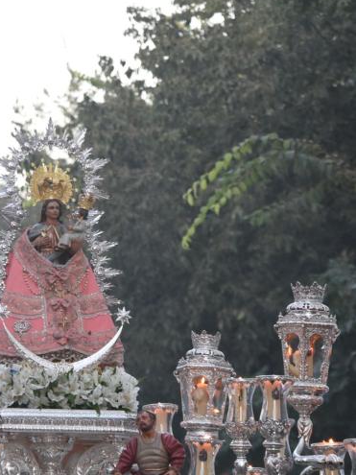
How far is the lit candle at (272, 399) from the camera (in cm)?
2464.1
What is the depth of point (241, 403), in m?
24.89
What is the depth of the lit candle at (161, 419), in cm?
2446.9
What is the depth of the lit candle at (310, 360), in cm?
2484.4
